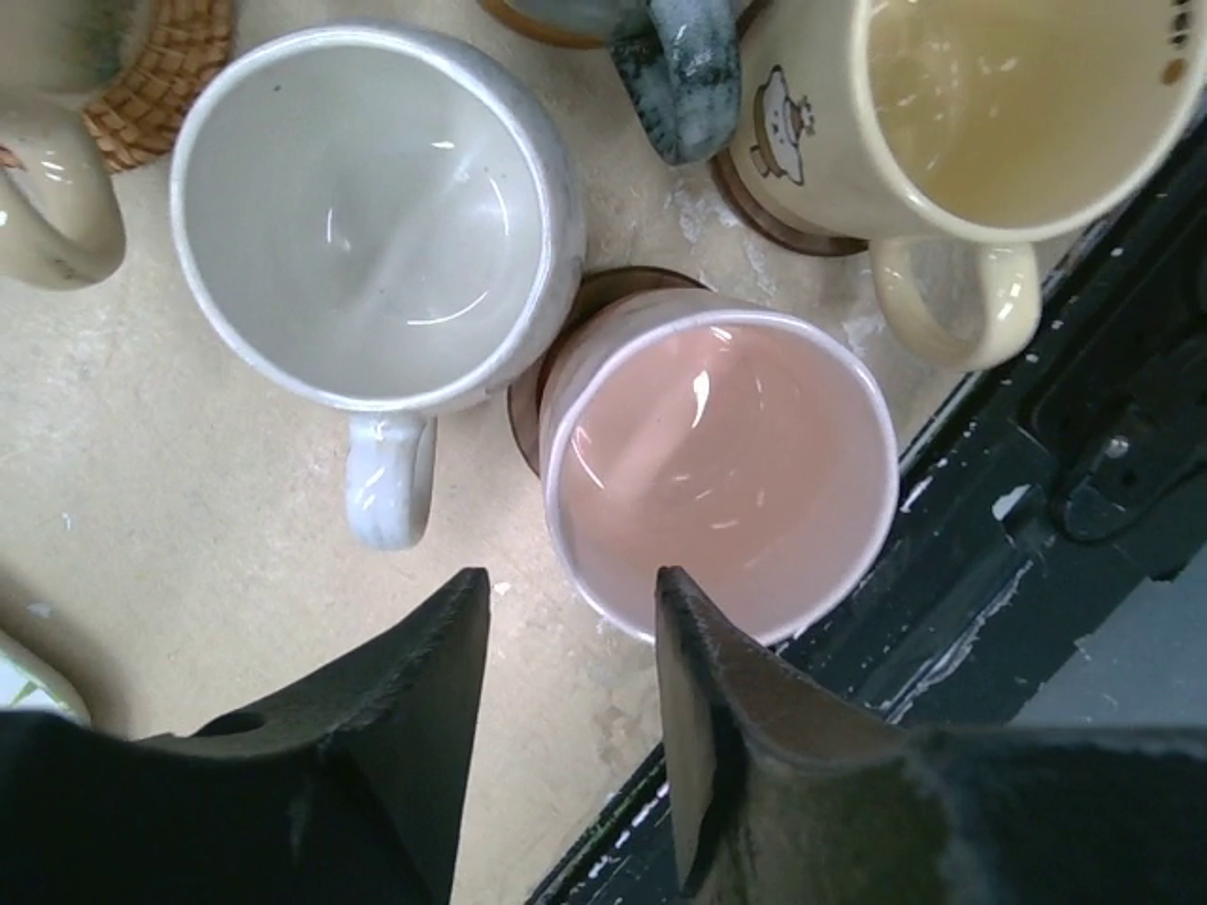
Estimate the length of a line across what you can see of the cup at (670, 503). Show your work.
Real size ~ 8.3 cm
Edges: (596, 607), (802, 321)
Size in the image = sqrt((802 - 596)**2 + (607 - 321)**2) = 352 px
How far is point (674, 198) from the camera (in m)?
0.247
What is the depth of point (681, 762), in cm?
9.6
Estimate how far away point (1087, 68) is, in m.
0.176
